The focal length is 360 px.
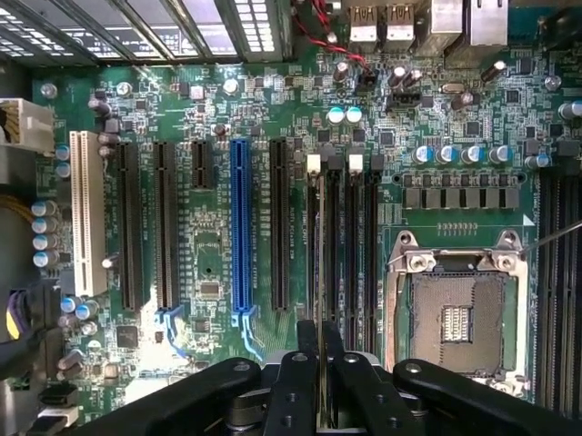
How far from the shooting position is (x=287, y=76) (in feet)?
0.63

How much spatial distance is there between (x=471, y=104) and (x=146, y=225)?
0.18 m

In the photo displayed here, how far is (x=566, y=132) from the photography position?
18.8 cm

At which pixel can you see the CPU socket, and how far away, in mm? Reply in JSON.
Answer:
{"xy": [455, 312], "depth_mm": 193}

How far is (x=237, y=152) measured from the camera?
18.5 cm

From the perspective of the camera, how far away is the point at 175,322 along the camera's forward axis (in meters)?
0.20

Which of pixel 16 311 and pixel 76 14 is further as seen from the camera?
pixel 16 311

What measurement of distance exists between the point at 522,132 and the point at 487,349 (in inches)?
4.66

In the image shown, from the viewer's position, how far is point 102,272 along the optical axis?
192 mm

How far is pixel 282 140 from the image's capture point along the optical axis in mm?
183

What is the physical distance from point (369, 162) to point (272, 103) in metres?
0.06

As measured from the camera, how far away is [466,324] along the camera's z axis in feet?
0.63

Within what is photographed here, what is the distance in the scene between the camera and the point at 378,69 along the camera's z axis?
18.8cm

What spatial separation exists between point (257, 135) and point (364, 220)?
0.07 m

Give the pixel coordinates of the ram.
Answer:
(320,272)

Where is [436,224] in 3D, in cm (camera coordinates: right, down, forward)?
(7.8, 0.1, 19.2)

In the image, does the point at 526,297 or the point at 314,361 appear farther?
the point at 526,297

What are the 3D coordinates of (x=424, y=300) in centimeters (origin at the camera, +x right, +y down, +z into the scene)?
(7.2, 4.2, 19.2)
